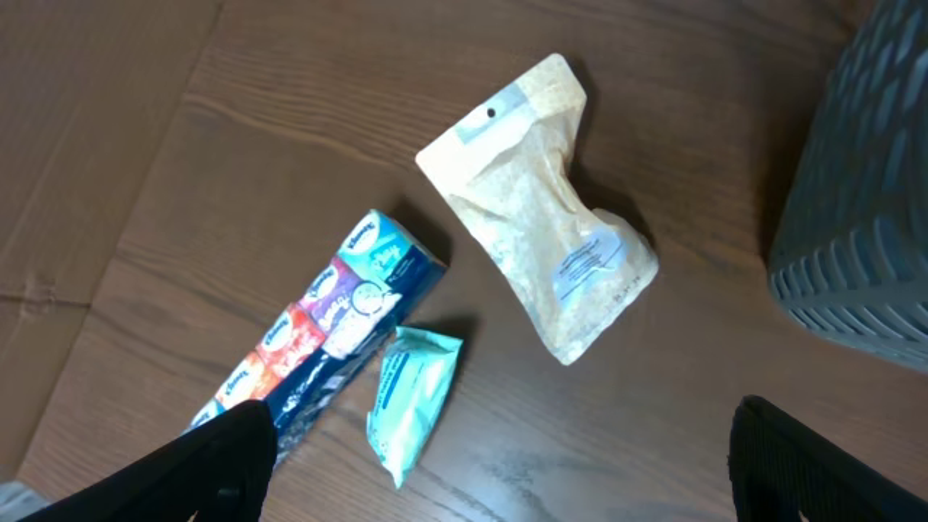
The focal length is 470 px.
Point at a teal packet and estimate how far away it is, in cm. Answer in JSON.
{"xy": [421, 357], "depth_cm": 37.5}
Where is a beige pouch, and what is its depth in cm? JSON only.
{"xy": [574, 260], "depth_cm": 36.1}
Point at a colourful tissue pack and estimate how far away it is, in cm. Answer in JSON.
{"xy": [326, 334], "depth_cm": 38.5}
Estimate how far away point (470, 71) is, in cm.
46.6
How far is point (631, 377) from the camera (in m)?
0.38
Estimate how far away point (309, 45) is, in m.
0.52
